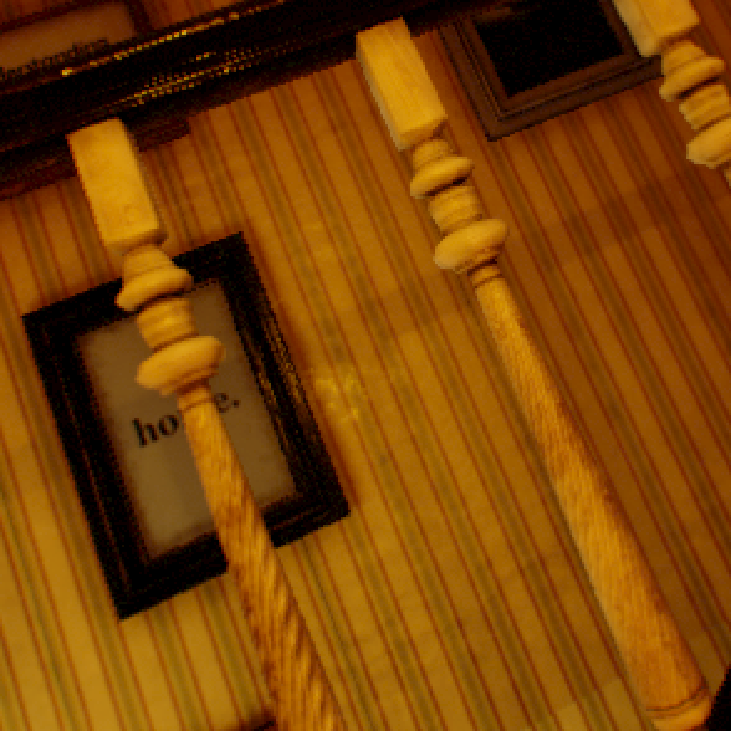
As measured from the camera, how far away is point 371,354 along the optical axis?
2.79 metres

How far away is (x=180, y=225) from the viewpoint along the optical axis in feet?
9.18

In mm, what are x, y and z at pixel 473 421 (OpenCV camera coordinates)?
(378, 164, 2783)

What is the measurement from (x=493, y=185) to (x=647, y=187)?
584 mm

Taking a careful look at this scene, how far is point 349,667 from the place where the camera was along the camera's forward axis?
9.00 feet

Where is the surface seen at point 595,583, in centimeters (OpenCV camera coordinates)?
(24, 21, 87)

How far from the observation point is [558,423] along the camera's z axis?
0.86m

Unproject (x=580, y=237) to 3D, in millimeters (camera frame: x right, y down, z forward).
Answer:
(789, -479, 2816)

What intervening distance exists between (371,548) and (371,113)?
150 centimetres

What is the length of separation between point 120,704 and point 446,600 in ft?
3.38

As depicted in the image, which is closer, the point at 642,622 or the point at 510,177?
the point at 642,622

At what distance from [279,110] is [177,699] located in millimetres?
1932

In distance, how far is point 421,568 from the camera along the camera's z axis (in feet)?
9.06

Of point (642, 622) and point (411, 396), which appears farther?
point (411, 396)

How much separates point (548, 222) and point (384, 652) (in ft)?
4.99

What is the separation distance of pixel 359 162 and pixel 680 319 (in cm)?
129

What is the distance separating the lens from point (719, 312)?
281 cm

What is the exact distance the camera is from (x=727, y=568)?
277cm

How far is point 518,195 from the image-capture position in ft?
9.25

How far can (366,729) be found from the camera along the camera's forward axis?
2.74 metres

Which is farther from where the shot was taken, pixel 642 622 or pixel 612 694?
pixel 612 694
